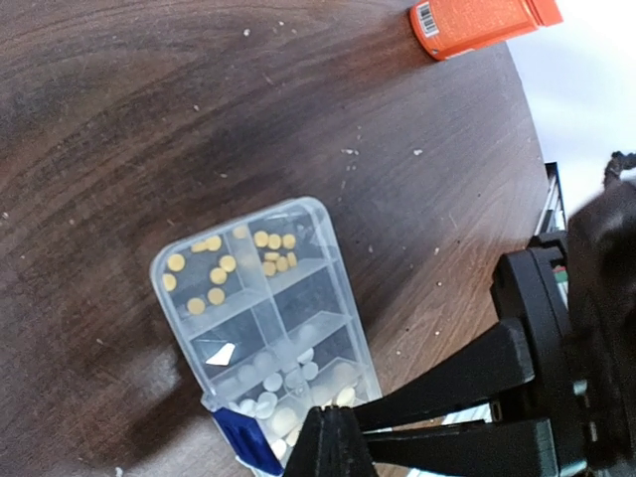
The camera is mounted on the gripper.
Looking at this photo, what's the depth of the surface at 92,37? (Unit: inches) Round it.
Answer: 3
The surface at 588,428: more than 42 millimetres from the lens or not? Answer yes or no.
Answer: Yes
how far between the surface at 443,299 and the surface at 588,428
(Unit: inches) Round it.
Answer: 6
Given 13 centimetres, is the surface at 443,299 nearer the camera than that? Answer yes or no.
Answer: No
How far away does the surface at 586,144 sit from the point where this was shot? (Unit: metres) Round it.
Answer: 0.43
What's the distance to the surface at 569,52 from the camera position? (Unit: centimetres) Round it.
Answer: 37
